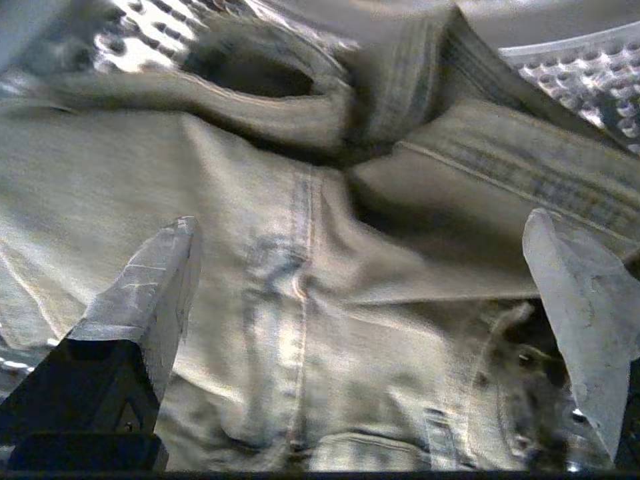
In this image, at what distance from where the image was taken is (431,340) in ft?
0.67

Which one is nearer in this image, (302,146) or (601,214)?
(601,214)

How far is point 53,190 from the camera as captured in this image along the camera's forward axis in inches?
7.86

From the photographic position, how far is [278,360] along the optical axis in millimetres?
248

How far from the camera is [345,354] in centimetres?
24.3

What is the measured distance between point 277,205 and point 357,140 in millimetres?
71

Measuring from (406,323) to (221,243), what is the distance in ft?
0.37

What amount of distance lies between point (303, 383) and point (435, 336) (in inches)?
3.30

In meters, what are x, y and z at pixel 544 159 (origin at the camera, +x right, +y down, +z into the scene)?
(0.098, -0.035, 0.186)

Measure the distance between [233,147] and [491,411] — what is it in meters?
0.18

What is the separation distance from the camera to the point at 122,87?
0.806 feet

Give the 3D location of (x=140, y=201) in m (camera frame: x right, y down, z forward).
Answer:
(-0.092, -0.020, 0.222)

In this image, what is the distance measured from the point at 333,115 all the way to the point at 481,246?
0.11m

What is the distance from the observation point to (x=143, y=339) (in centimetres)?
8.0

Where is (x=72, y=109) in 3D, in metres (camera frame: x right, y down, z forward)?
(-0.126, -0.066, 0.220)

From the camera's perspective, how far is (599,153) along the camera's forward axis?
17.4cm

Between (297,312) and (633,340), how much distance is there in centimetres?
19.5

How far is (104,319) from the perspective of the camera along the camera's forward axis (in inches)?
3.23

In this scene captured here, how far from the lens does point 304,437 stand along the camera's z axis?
0.766 feet
